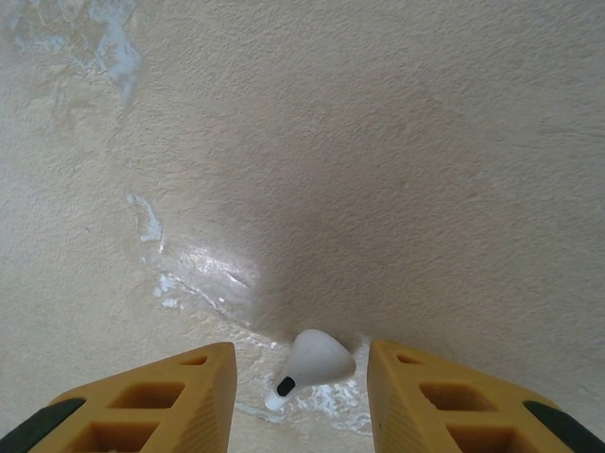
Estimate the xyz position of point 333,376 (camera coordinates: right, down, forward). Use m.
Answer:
(0.008, 0.037, 0.091)

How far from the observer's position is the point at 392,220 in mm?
86

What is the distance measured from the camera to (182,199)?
0.101 meters

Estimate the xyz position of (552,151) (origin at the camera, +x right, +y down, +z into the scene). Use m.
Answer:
(0.050, -0.014, 0.073)

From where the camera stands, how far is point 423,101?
7.8 centimetres

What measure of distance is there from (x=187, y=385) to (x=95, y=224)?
6.6 centimetres

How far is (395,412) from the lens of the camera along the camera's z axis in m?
0.070

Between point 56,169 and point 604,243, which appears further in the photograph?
point 56,169

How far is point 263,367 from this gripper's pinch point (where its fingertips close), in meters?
0.021

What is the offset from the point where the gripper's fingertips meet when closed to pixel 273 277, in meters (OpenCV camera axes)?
(-0.008, -0.020, 0.006)

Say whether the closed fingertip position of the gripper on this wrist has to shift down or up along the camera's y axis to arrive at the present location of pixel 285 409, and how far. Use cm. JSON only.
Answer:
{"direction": "down", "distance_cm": 2.2}

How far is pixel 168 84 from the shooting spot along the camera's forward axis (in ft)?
0.304

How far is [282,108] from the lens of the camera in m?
0.086

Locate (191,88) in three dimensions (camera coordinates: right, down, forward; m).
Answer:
(-0.027, -0.034, 0.091)

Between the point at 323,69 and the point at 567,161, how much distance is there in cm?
5.3

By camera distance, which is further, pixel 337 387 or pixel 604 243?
pixel 337 387

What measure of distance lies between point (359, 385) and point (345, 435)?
19 millimetres

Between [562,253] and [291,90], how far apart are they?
0.069 metres

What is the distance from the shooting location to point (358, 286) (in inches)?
3.67

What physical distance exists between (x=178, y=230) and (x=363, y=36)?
0.223 feet

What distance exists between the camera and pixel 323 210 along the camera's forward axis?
0.090 metres

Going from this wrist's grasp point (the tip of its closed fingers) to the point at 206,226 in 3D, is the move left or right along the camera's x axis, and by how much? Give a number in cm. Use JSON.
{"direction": "left", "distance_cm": 2.6}

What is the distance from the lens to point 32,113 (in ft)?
0.352

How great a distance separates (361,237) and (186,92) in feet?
0.183
